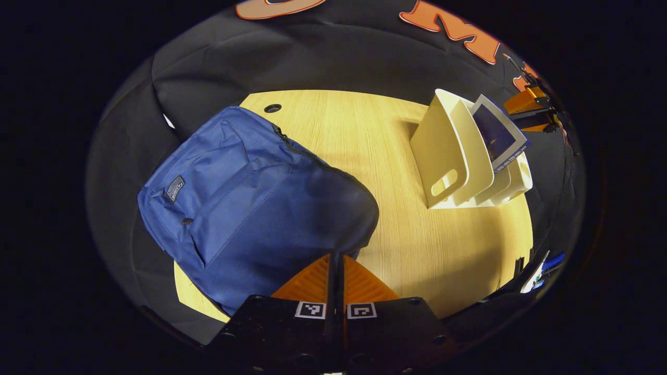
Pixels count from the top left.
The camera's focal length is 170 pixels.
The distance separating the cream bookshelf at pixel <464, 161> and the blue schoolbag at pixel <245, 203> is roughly 35.3 centimetres.
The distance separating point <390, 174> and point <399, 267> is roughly 21.9 centimetres.
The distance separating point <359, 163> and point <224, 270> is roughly 34.6 centimetres.
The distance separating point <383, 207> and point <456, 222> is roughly 19.4 centimetres.
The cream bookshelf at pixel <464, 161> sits 20.3 centimetres from the camera.
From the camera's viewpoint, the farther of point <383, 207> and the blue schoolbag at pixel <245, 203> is point <383, 207>.
